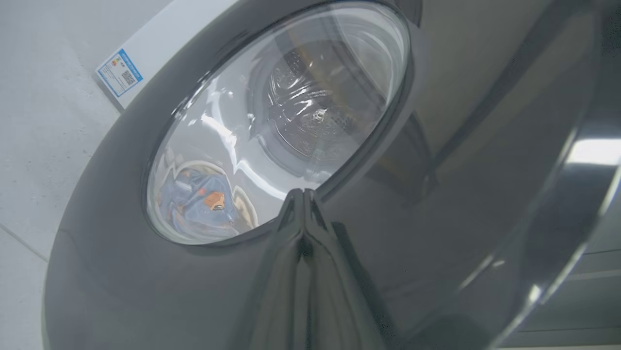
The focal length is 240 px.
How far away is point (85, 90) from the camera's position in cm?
54.1

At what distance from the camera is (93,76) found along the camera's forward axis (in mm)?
553

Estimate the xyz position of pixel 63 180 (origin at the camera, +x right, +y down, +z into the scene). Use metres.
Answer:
(-0.509, 0.022, 0.469)

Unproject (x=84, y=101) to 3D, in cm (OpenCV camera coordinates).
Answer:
(-52.9, -16.1, 53.7)

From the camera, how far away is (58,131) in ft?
1.572

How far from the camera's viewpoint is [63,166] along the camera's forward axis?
474mm

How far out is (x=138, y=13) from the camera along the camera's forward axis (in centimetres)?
43.9

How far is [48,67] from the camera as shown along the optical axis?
0.480 m

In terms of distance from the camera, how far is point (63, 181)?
1.536ft

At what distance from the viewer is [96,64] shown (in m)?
0.533

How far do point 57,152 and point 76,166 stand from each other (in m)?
0.042

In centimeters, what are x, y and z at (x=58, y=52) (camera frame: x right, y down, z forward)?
(-56.9, -26.5, 50.3)

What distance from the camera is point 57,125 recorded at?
0.477 m
